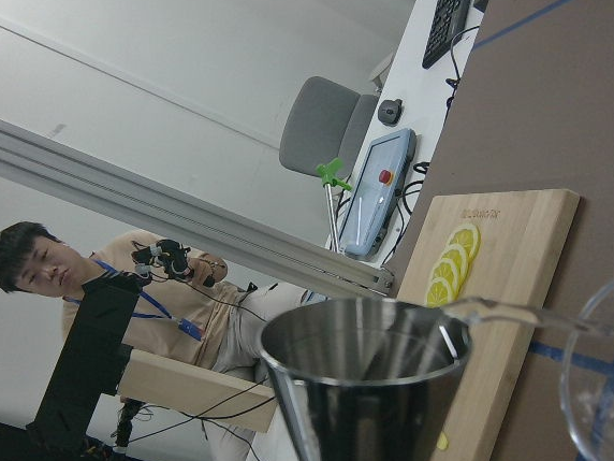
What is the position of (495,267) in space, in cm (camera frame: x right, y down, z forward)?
(18.6, 3.6, 48.8)

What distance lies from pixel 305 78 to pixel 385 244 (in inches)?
74.12

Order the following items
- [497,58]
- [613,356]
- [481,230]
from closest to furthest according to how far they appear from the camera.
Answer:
[613,356] < [481,230] < [497,58]

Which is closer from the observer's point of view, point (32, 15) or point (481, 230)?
point (481, 230)

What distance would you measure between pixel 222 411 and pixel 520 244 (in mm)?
1016

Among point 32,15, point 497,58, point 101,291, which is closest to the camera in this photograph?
point 497,58

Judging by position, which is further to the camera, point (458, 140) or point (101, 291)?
point (101, 291)

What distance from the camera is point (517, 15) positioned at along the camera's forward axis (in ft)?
2.19

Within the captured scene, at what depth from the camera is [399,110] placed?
49.45 inches

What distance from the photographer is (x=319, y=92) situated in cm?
213.4

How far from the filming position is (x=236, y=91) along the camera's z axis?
8.566 feet

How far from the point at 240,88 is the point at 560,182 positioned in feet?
7.64

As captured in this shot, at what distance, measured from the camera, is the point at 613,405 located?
0.17 metres

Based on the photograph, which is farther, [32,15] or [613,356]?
[32,15]

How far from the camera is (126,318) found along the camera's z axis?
1217mm

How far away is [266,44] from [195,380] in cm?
195.0

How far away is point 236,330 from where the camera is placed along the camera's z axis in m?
1.67

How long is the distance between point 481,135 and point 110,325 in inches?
37.95

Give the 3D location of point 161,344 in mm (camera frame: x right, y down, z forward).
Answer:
(-497, 390, 1720)

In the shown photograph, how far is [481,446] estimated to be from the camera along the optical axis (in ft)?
1.39

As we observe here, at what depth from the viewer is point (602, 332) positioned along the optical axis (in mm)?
157

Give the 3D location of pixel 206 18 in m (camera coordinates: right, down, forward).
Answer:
(-0.511, -1.080, 2.575)

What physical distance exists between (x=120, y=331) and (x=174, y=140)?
149.4cm
